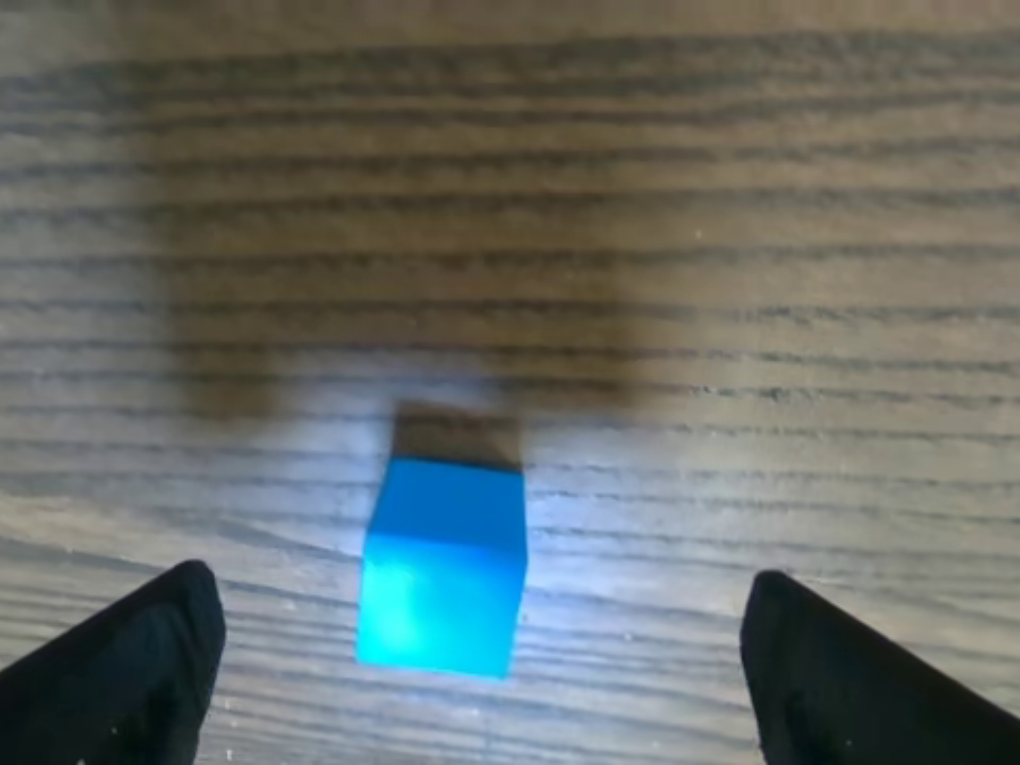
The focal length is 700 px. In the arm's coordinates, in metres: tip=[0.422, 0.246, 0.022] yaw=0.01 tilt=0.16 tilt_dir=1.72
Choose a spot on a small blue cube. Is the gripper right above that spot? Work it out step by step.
Small blue cube: pixel (445, 564)
Where the gripper would land: (481, 562)
Offset right in the image ≈ -0.006 m
Offset up in the image ≈ 0.000 m
Image right, in the arm's axes = (cos(yaw), sin(yaw)) = (cos(0.01), sin(0.01)) = (1.000, 0.010)
Image up, in the arm's axes = (-sin(yaw), cos(yaw)) = (-0.010, 1.000)
Move = offset right · image right + offset up · image up = -0.006 · (1.000, 0.010) + 0.000 · (-0.010, 1.000) = (-0.006, 0.000) m
Goal = tip + move = (0.422, 0.246) + (-0.006, 0.000) = (0.416, 0.246) m
Distance to move = √((-0.006)² + 0.000²) = 0.006 m
Lined up (within 0.02 m)? 0.006 < 0.02, so yes
